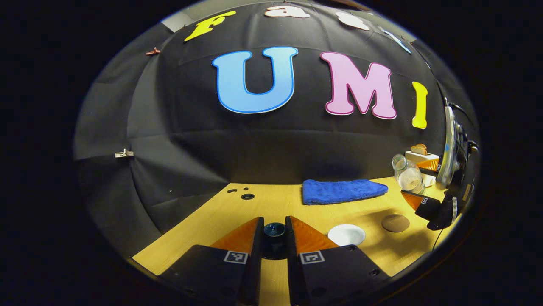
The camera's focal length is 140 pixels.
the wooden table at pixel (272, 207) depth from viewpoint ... 43.6 cm
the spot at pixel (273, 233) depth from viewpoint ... 11.1 cm
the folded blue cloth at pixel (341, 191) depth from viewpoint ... 45.4 cm
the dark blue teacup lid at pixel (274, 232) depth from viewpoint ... 11.2 cm
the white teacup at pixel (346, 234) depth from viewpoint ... 21.2 cm
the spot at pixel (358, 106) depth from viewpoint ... 39.9 cm
